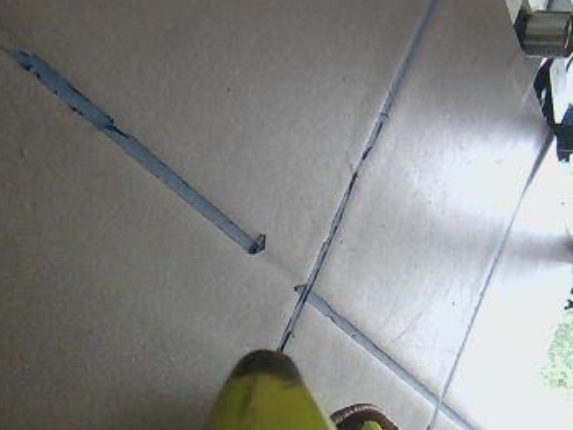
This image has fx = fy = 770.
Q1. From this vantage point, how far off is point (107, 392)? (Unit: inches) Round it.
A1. Point (107, 392) sits about 19 in away.

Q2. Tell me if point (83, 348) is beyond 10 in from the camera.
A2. Yes.

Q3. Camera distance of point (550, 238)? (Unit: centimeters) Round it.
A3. Depth: 121 cm.

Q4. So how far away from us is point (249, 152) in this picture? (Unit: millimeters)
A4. It's roughly 551 mm from the lens.

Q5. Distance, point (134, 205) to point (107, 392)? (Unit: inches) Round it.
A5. ~5 in

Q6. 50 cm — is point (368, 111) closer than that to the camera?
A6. No.

